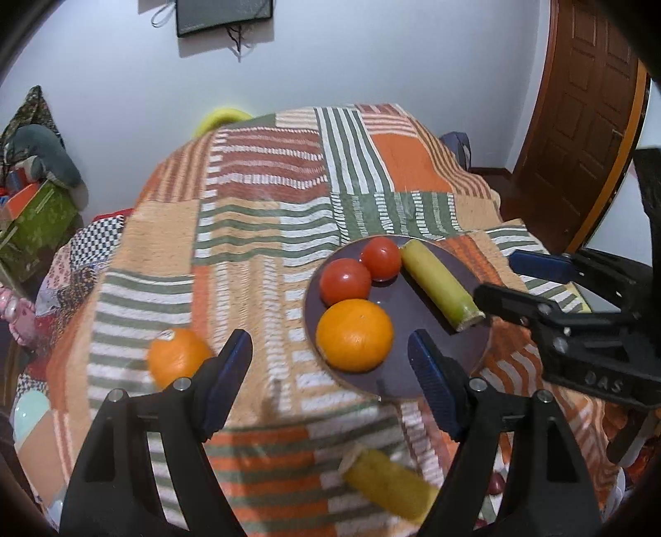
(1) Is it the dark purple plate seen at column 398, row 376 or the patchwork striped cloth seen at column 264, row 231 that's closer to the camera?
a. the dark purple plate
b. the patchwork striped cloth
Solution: a
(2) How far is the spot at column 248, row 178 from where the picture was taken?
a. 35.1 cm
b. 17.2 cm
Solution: a
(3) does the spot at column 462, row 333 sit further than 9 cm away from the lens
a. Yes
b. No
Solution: a
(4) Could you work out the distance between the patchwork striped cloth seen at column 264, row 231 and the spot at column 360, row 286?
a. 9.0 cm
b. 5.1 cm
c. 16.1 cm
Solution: c
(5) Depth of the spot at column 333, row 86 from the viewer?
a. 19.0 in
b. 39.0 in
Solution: b
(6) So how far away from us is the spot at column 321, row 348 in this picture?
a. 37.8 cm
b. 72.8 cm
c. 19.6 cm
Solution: c
